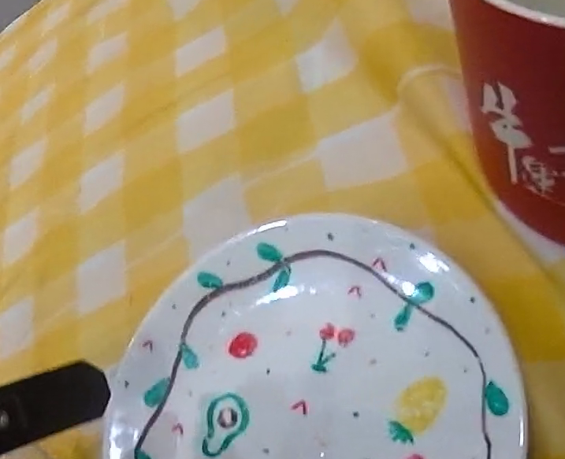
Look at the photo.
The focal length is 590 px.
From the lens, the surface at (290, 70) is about 265mm away.
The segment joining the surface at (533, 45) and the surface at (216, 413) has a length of 150mm.
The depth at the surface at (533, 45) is 107mm.
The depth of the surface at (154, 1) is 362mm.
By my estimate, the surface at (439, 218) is 191mm from the camera.
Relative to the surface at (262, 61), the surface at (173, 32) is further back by 52mm.
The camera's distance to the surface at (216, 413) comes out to 193mm.
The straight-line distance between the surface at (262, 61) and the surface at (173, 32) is 83mm.
